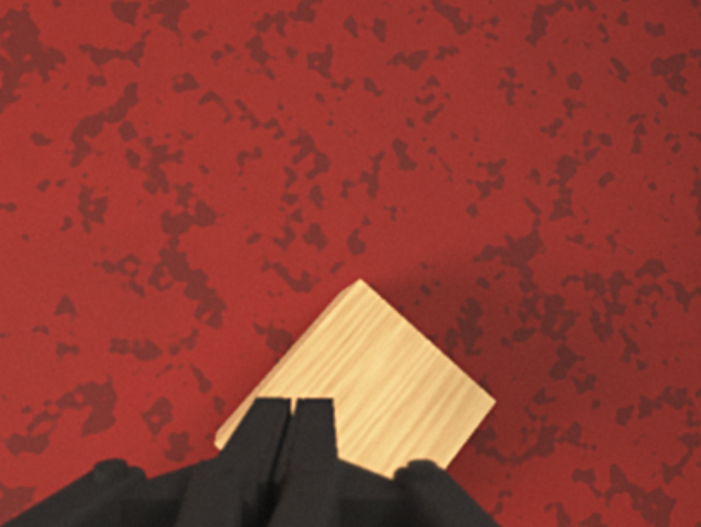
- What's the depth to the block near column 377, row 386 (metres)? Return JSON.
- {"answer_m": 0.177}
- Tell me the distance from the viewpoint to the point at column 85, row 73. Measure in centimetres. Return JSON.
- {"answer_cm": 20.9}
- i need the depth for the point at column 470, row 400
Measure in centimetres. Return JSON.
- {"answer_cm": 18.1}
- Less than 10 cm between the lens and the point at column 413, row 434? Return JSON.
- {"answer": false}
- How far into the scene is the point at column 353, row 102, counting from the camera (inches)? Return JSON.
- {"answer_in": 8.7}
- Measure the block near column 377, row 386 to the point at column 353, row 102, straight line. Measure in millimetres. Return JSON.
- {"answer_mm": 93}
